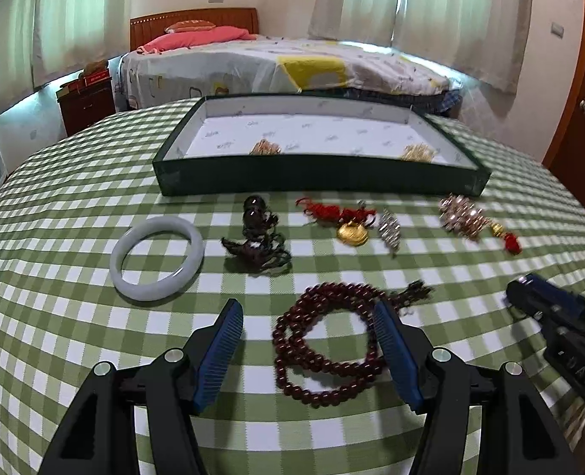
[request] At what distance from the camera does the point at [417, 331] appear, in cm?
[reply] Around 9cm.
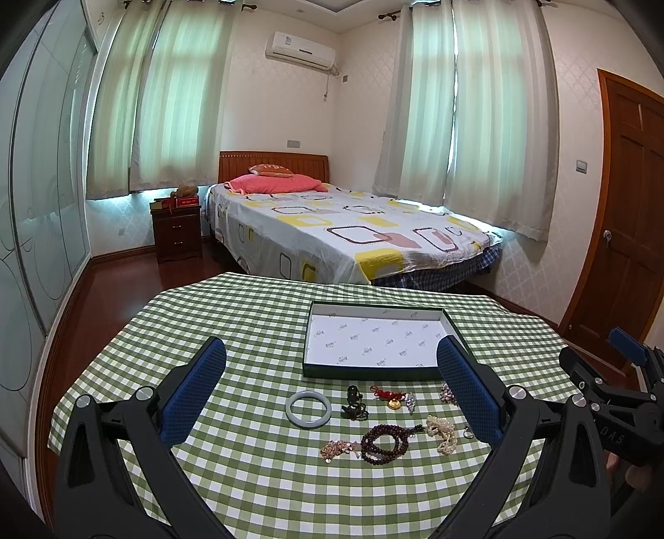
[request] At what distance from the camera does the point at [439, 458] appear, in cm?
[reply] Around 26cm.
